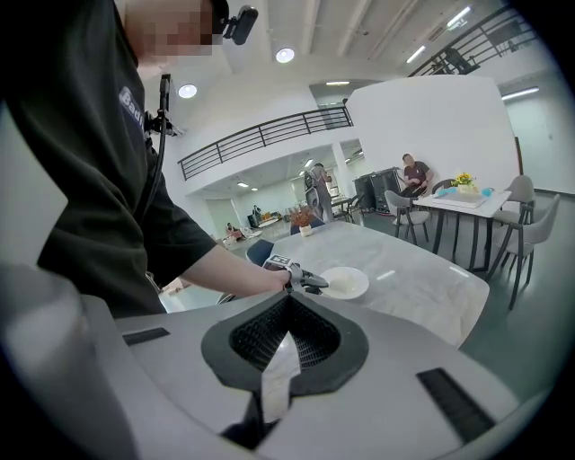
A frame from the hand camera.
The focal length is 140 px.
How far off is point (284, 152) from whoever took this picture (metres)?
Roughly 3.91 metres
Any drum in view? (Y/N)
N
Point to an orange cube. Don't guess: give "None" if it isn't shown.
None
